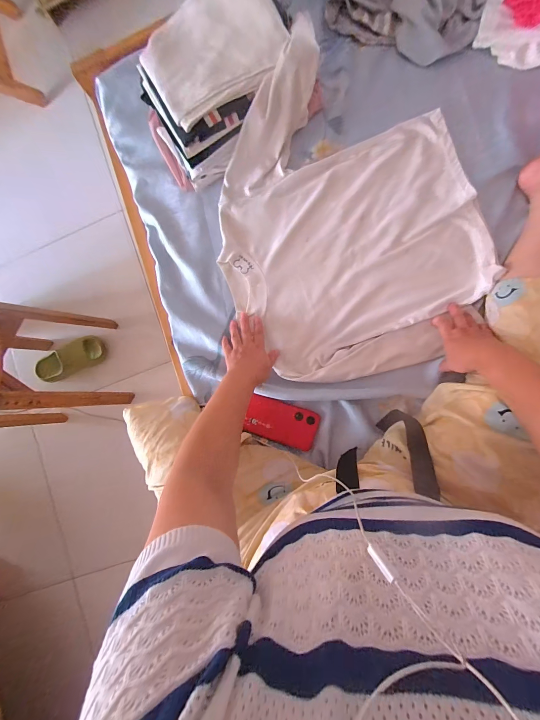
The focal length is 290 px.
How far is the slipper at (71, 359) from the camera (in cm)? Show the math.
Opposite edges: (35, 373), (105, 344)
Actual span across the line of sight ≈ 28.7 cm
Span in pixels = √((105 − 35)² + (373 − 344)²) = 76 px
Depth = focal length × actual span / span in pixels = 290 × 28.7 / 76 = 109.5 cm
